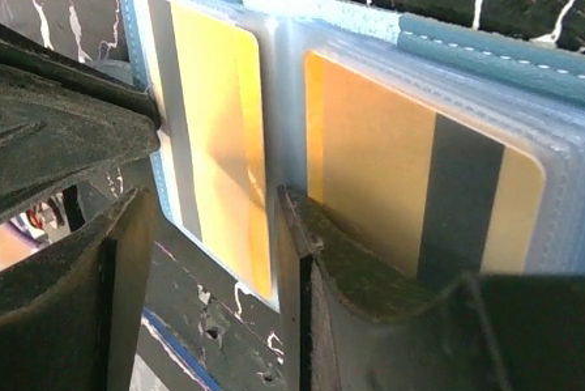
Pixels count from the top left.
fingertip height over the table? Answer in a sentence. I'd estimate 2.1 centimetres.
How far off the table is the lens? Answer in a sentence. It's 9.0 centimetres up.
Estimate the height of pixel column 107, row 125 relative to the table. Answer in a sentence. It's 2.7 centimetres up.
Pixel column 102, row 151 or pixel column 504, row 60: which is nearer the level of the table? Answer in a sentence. Pixel column 504, row 60 is lower.
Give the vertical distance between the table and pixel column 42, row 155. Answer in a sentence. Its height is 4.5 centimetres.
